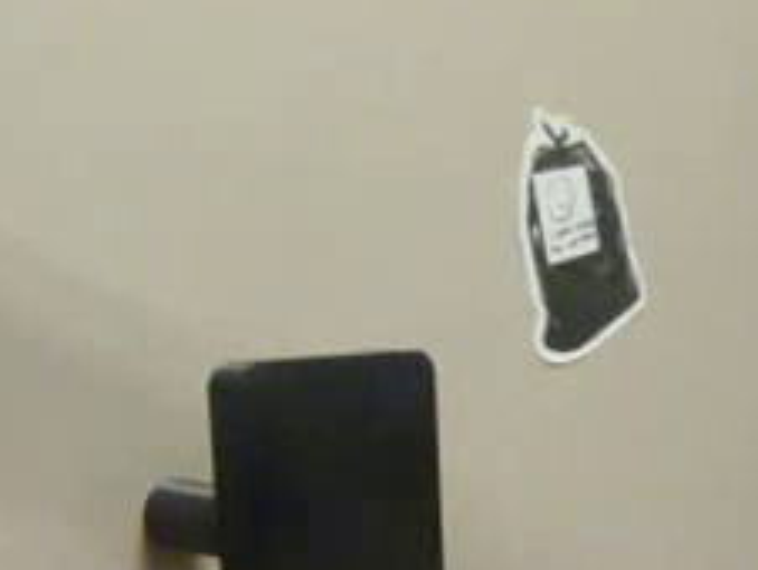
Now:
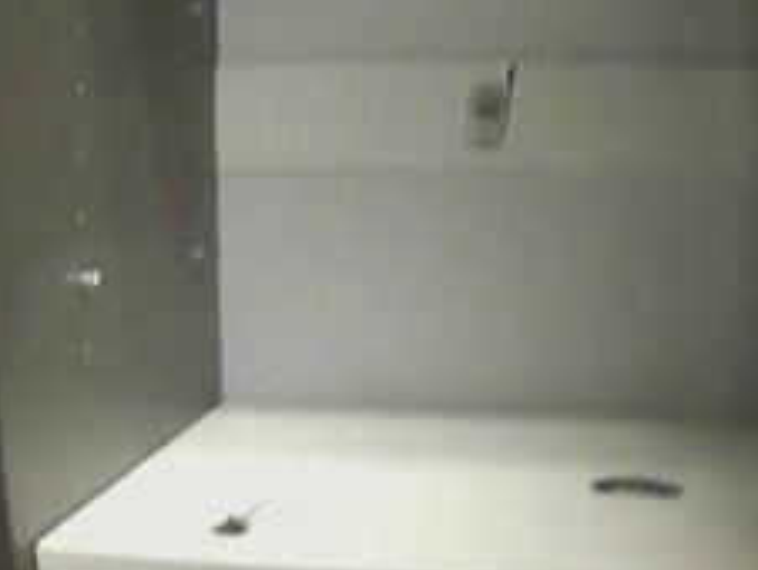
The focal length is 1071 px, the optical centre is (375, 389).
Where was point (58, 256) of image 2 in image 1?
out of view
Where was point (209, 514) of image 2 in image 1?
out of view
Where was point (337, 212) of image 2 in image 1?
hidden
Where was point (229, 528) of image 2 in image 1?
out of view
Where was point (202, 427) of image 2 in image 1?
out of view
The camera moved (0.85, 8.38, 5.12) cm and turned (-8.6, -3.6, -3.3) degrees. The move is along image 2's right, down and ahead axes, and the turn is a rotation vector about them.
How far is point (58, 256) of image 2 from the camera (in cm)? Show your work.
Same point in image 1: out of view, so can't triangulate
Estimated depth ≈ 39.3 cm
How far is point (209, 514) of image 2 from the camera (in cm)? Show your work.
Same point in image 1: out of view, so can't triangulate
Estimated depth ≈ 40.7 cm
